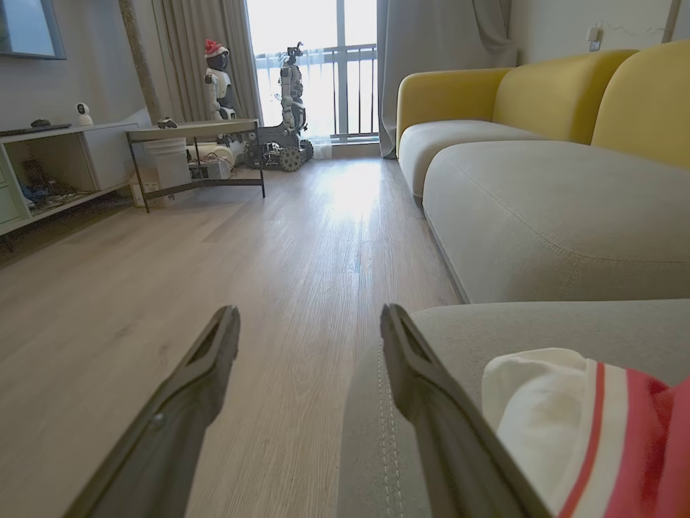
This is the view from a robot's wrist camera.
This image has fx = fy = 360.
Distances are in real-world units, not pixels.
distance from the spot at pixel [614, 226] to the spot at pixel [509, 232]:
0.15 meters
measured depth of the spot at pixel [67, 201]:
1.66 meters
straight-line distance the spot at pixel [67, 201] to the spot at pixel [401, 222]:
1.67 meters
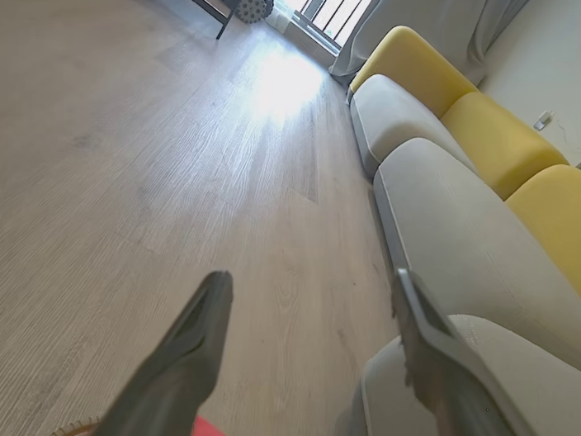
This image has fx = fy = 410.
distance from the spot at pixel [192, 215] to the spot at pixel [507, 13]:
3.51 meters
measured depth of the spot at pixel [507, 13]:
3.26 meters
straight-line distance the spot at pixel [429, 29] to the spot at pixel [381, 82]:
1.18 meters
